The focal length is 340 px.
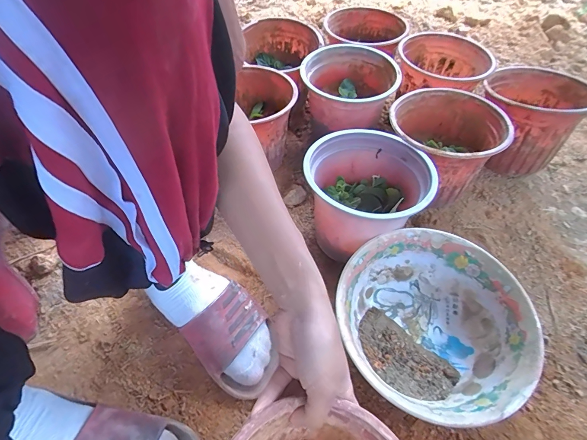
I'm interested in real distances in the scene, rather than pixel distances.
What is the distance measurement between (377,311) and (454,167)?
0.235 metres

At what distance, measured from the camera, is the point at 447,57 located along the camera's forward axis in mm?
696

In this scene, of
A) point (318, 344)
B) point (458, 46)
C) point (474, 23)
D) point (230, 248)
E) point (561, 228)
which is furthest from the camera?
point (474, 23)

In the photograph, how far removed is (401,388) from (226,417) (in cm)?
20.4

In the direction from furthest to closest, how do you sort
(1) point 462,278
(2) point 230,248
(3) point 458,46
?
(3) point 458,46
(2) point 230,248
(1) point 462,278

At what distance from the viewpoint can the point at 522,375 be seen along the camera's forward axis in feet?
1.184

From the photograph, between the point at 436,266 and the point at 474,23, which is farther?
the point at 474,23

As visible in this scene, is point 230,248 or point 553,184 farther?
point 553,184

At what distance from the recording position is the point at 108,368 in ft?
1.372

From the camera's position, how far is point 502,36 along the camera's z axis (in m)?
1.036

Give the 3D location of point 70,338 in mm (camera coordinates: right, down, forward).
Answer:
(-292, 155, 440)

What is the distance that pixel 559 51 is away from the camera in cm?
101.2

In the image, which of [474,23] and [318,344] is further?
[474,23]

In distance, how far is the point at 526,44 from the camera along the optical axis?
3.388ft

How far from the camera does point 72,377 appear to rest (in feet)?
1.351

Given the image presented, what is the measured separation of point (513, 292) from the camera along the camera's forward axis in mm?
412

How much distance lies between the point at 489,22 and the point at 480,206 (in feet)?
2.968

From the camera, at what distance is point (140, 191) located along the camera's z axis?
18.9 cm

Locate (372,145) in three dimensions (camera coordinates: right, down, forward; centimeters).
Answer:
(12.1, -11.4, 51.6)

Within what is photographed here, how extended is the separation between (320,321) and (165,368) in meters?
0.253

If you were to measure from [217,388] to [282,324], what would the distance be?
177 millimetres

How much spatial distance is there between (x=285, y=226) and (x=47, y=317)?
375 millimetres

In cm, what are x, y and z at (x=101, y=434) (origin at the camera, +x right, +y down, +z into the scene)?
(-18.2, 20.3, 31.8)
